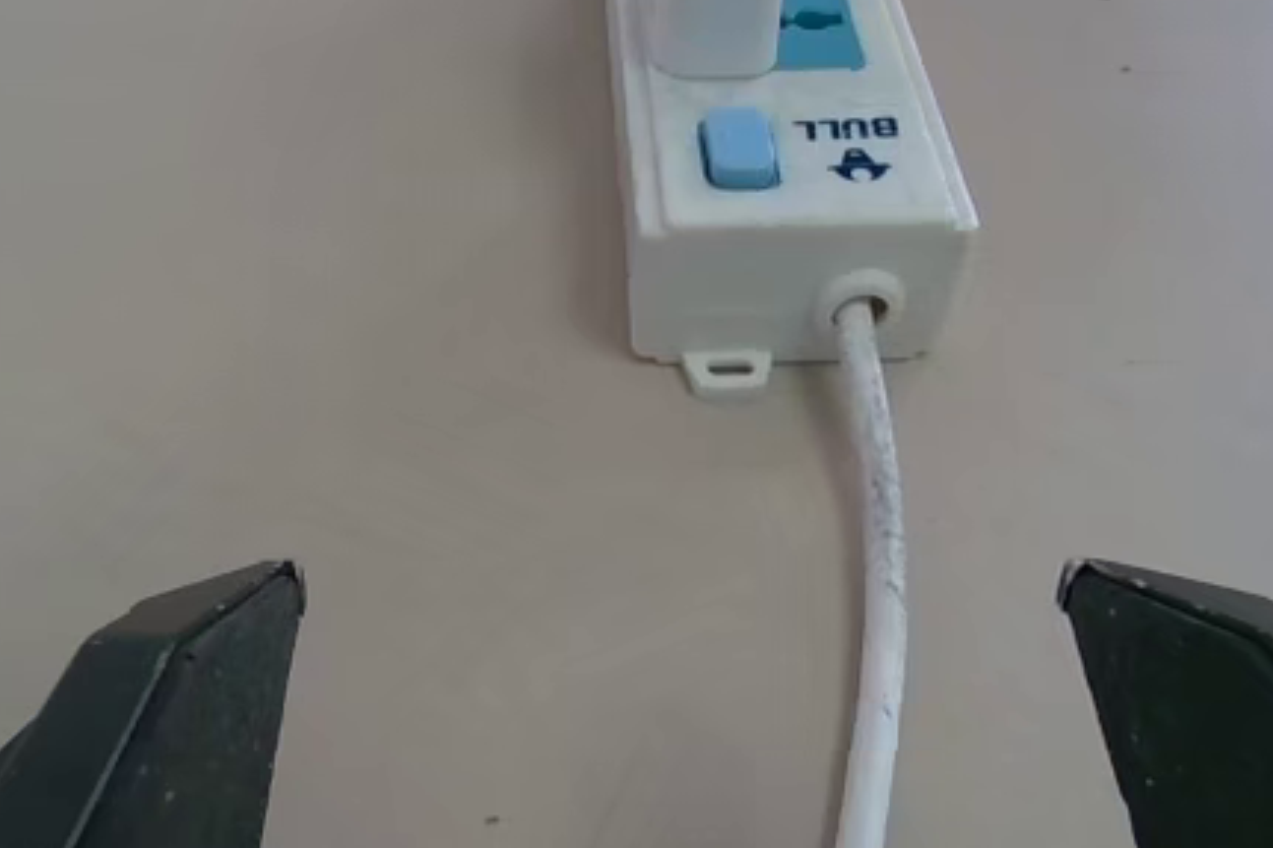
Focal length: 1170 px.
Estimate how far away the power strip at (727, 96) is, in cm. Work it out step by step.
True span: about 5.6 cm
Opposite edges: (617, 105), (926, 81)
Span in the image = sqrt((926 - 617)^2 + (105 - 81)^2) = 310 px
Distance from the camera = focal length * true span / span in the image = 1170 * 5.6 / 310 = 21.1 cm
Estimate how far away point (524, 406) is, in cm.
20.5
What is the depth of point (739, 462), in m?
0.20
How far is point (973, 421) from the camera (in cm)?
20.3
